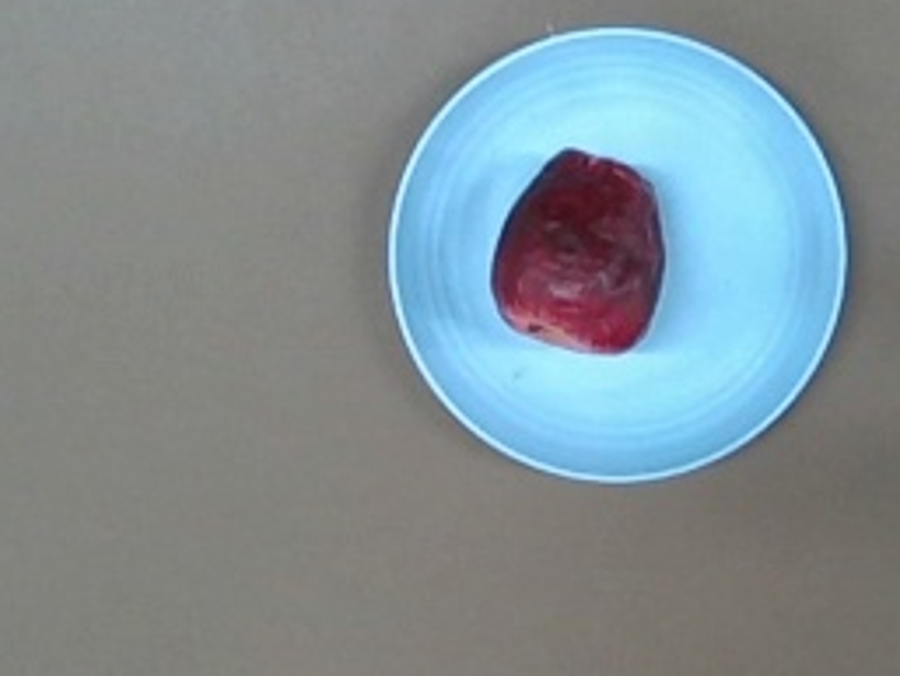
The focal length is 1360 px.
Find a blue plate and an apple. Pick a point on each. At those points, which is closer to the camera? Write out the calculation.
Blue plate: pixel (758, 274), depth ~ 60.6 cm
Apple: pixel (583, 250), depth ~ 52.3 cm
Compare the depths: 52.3 < 60.6
Closer: apple
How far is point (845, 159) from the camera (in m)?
0.61
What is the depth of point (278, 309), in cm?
61.7
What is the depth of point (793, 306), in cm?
60.2
